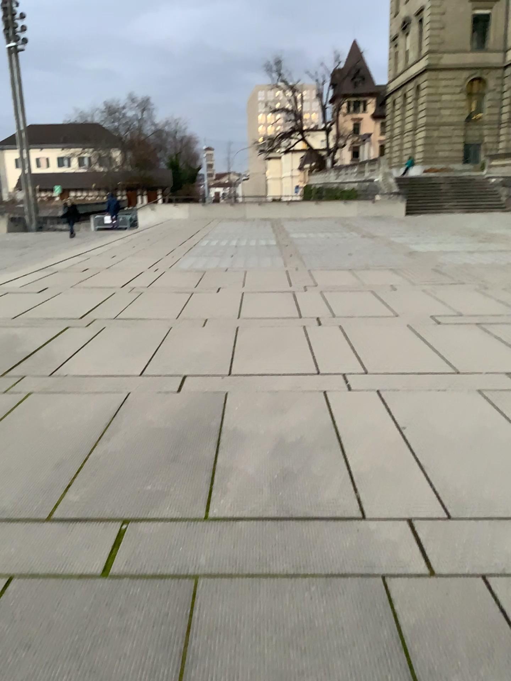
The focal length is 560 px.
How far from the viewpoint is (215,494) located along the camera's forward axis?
2.87m

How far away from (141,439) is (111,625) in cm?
154

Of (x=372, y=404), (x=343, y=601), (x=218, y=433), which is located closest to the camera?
(x=343, y=601)

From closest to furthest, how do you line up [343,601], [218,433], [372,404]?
[343,601] → [218,433] → [372,404]

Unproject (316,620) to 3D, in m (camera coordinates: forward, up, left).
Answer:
(2.03, -1.03, -0.22)

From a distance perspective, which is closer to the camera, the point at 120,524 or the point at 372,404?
the point at 120,524

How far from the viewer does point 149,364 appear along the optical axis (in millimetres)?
4871

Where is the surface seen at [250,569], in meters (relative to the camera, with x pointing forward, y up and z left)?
(2.30, -0.96, 0.02)

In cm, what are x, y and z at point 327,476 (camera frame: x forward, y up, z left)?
(303, -77, -39)

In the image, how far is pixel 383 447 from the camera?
3359 mm

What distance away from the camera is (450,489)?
288cm

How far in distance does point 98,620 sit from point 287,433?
1.76m

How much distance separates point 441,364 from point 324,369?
3.28 feet

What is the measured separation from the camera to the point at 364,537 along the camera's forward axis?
8.20 ft

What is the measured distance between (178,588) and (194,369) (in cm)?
266

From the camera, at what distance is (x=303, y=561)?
2348mm

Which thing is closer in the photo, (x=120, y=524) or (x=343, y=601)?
(x=343, y=601)

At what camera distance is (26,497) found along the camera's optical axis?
284cm

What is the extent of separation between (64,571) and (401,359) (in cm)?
346

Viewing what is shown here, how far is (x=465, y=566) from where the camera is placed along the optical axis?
2297 mm

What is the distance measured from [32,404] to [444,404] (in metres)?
2.94

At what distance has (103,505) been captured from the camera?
9.07ft
